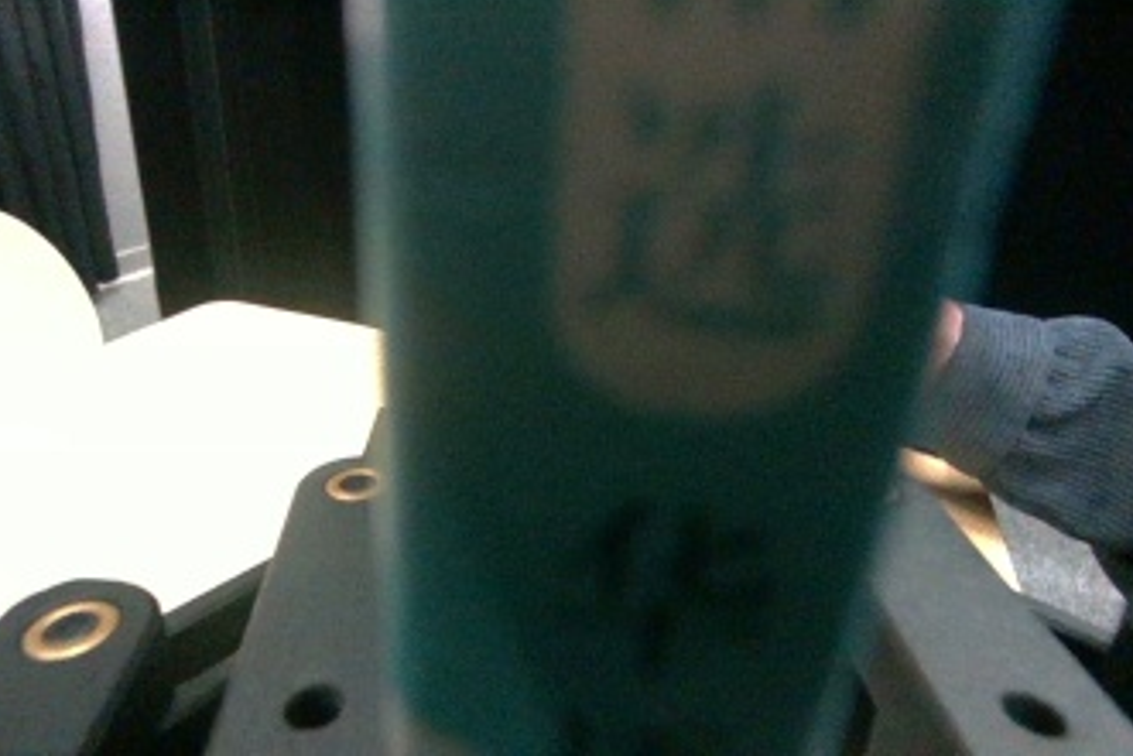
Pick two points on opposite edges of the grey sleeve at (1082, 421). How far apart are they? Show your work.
Actual size ≈ 10.2 cm
Edge pixels: (1064, 530), (1099, 320)
Size in pixels = √((1099 - 1064)² + (530 - 320)²) = 213 px
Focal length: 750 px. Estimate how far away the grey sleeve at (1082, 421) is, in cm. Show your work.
Distance from the camera = focal length × actual size / size in pixels = 750 × 10.2 / 213 = 35.9 cm
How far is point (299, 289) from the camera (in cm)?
146.3
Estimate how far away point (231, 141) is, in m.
1.345
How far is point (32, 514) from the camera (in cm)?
28.3
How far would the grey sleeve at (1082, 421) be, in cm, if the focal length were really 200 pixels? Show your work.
Distance from the camera = focal length × actual size / size in pixels = 200 × 10.2 / 213 = 9.6 cm
